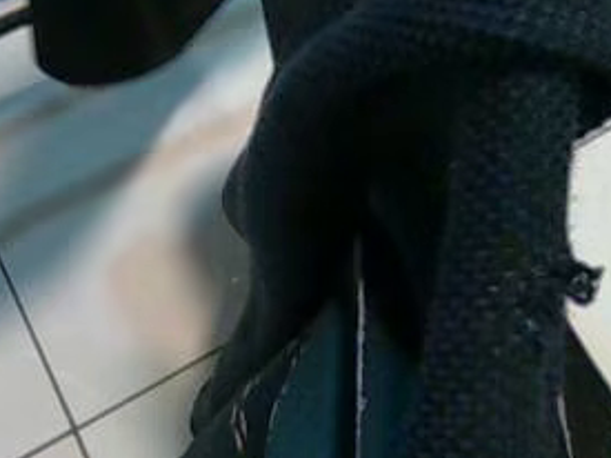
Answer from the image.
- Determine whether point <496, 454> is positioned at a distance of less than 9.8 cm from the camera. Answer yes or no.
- Yes
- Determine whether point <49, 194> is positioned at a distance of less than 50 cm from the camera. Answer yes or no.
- No
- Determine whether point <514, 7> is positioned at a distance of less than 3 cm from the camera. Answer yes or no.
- No
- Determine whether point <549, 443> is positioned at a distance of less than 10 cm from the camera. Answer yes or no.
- Yes
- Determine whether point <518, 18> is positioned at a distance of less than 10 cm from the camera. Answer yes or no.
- Yes
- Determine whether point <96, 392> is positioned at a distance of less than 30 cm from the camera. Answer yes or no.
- No
